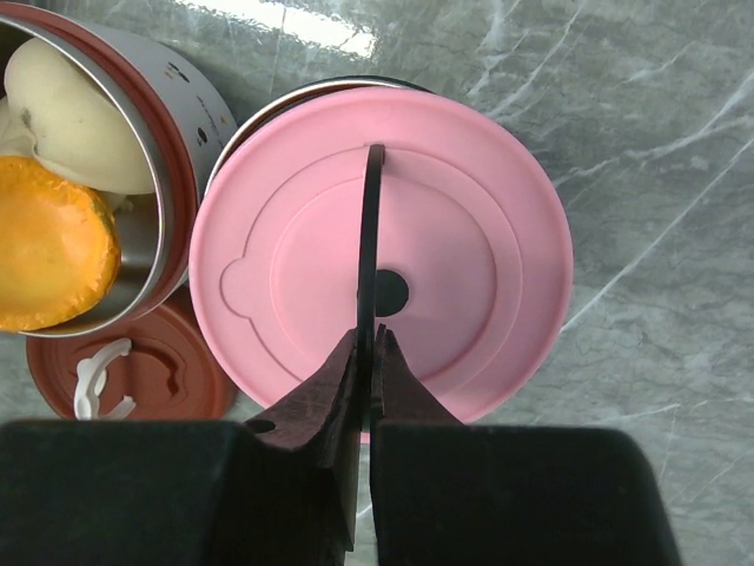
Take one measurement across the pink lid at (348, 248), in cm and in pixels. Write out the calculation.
Physical size ≈ 12.0 cm
Edges: (194, 237), (572, 264)
Size in pixels = √((572 - 194)² + (264 - 237)²) = 379 px
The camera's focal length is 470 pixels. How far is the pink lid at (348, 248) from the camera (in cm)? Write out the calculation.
Distance = focal length × physical size / size in pixels = 470 × 12.0 / 379 = 14.9 cm
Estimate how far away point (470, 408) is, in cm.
16.5
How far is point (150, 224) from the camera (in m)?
0.180
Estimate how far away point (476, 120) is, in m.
0.132
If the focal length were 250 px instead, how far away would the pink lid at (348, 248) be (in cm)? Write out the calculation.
Distance = focal length × physical size / size in pixels = 250 × 12.0 / 379 = 7.9 cm
